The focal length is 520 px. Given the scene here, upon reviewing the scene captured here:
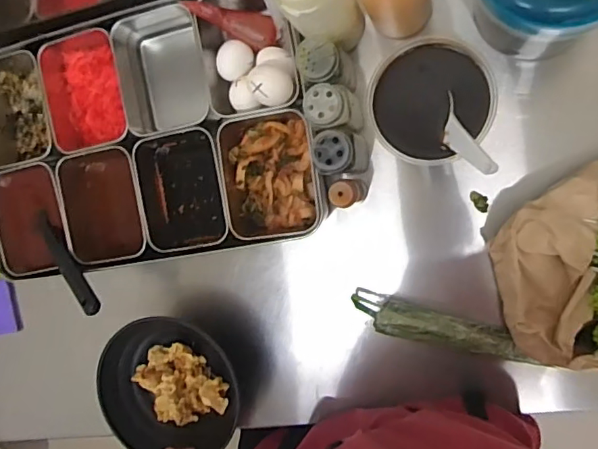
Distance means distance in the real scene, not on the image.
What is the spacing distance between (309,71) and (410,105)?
103 mm

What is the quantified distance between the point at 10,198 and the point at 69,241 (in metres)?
0.110

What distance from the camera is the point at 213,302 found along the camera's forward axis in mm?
671

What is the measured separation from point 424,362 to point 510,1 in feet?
1.317

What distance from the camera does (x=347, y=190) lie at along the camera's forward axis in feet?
1.716

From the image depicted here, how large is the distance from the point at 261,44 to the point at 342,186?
7.84 inches

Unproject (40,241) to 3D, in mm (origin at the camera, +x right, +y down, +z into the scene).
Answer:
(-332, 22, 672)

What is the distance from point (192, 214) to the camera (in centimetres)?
64.1

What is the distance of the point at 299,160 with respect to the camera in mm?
613

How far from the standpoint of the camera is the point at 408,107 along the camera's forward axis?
0.492m

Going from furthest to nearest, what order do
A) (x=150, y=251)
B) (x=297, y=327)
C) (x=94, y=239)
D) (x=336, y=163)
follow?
1. (x=297, y=327)
2. (x=94, y=239)
3. (x=150, y=251)
4. (x=336, y=163)

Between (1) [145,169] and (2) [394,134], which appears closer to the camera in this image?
(2) [394,134]

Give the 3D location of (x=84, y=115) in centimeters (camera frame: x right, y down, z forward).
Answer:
(-27.1, -13.8, 66.4)

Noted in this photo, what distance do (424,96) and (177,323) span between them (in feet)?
1.335

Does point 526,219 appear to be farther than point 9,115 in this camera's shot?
No

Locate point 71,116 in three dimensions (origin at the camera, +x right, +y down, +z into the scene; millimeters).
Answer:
(-285, -136, 660)

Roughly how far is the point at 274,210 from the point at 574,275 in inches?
12.52

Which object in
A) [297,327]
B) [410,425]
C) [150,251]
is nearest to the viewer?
[410,425]

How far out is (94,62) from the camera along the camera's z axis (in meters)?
0.654

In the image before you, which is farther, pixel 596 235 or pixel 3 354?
pixel 3 354

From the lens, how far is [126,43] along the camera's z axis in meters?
0.623

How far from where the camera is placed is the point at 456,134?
0.473 meters

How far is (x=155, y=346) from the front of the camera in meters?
0.655
